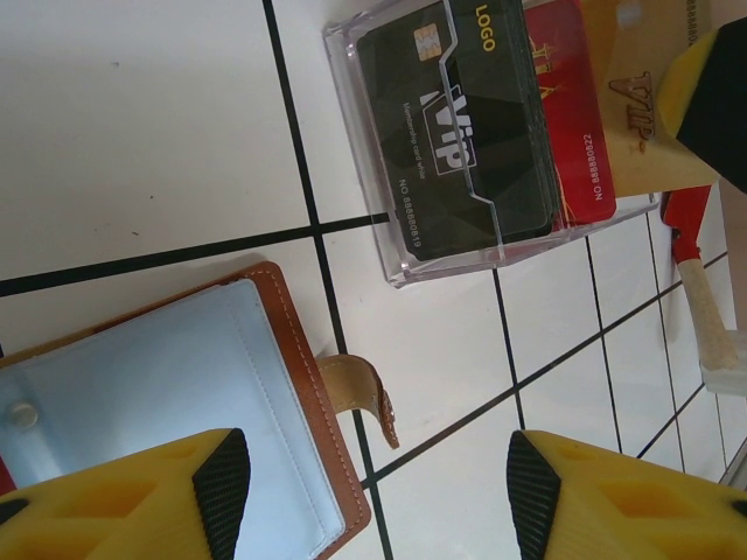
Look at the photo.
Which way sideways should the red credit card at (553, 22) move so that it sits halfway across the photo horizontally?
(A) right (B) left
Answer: (B) left
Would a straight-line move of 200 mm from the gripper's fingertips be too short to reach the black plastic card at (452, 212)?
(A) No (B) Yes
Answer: (A) No
